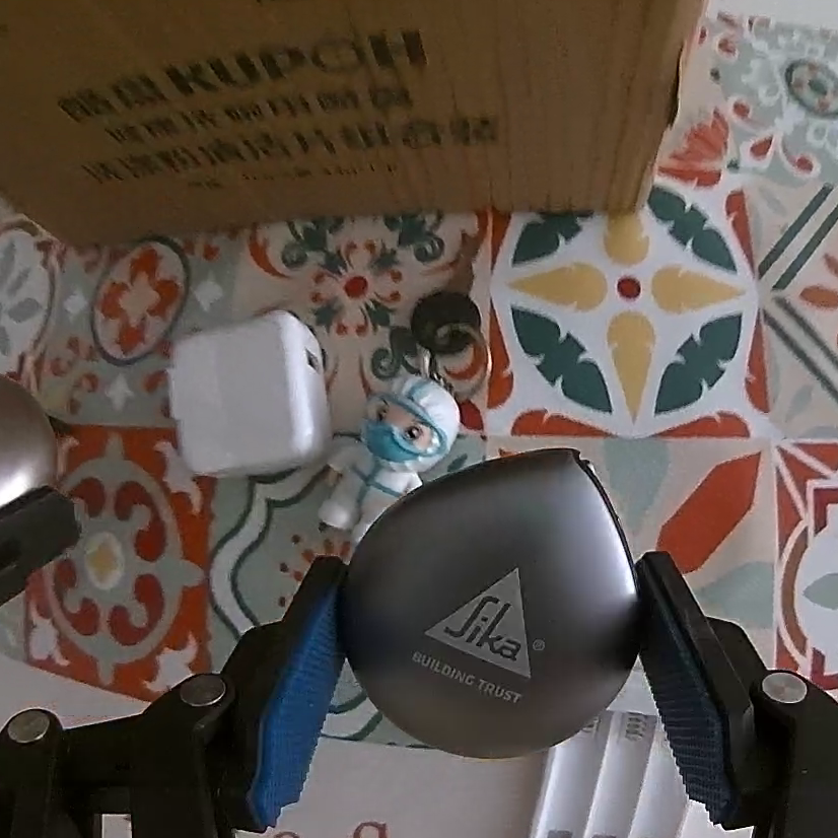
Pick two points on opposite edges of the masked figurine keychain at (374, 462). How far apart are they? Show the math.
Physical span ≈ 5.4 cm
Endpoints: (320, 521), (445, 386)
Span in the image = √((445 − 320)² + (521 − 386)²) = 184 px
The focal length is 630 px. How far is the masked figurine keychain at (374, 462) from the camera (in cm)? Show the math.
Depth = focal length × physical span / span in the image = 630 × 5.4 / 184 = 18.5 cm
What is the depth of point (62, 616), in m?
0.189
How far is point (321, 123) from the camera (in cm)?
15.2
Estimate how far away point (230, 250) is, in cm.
21.5
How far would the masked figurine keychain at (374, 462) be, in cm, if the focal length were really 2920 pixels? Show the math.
Depth = focal length × physical span / span in the image = 2920 × 5.4 / 184 = 85.7 cm
